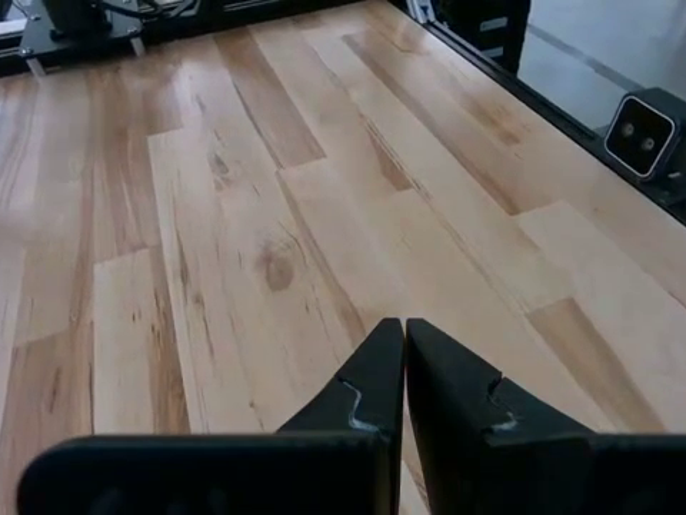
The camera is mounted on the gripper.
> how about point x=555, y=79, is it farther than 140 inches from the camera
nope
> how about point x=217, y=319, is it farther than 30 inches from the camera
nope
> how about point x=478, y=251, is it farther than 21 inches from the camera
nope
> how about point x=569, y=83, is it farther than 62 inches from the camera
yep
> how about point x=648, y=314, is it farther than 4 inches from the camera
yep
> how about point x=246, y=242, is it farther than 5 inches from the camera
yep
